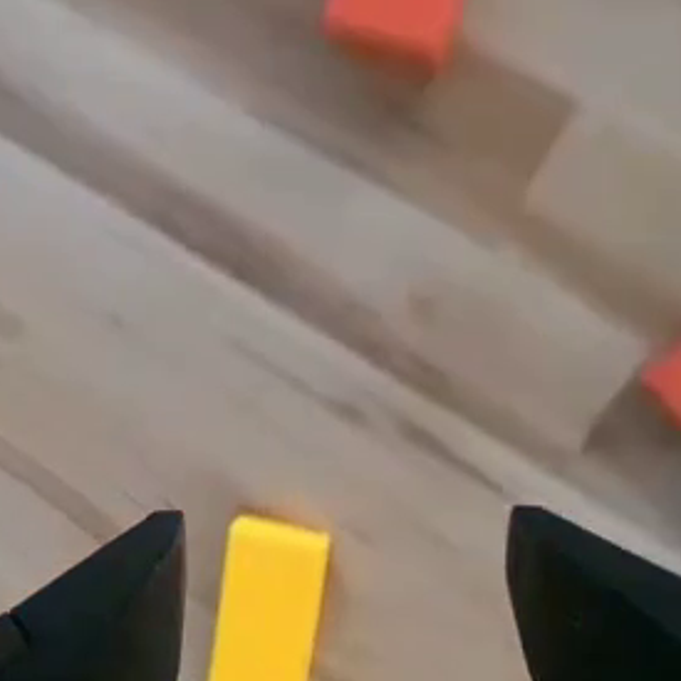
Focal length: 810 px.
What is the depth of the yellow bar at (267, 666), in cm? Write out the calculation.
True span ≈ 3.0 cm
Edges: (212, 658), (310, 673)
Span in the image = sqrt((310 - 212)^2 + (673 - 658)^2) = 99 px
Distance = focal length * true span / span in the image = 810 * 3.0 / 99 = 24.5 cm
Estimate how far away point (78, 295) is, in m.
0.259
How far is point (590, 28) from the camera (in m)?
0.207
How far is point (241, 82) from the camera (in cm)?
23.4
